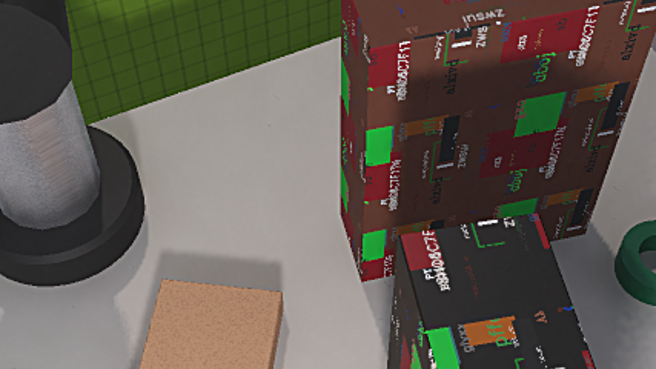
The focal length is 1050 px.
If I'm looking through this camera, how far away is the spot at (512,205)? A rough figure will do. Tell me briefly. The distance from the camera to the spot at (512,205) is 662 millimetres.
How far from the camera would you say the box at (489,85) is? A rough figure will do. Tell me briefly. The camera sees the box at (489,85) at a depth of 563 millimetres.
distance camera the spot at (39,45)
A rough figure will do. Tell me briefly. In camera coordinates, the spot at (39,45) has a depth of 536 millimetres.
Relative to the camera, is the spot at (129,128) nearer than the spot at (51,214)? True or false? False.
Does the spot at (62,322) fall at a range of less than 400 millimetres from the camera? True or false? False.
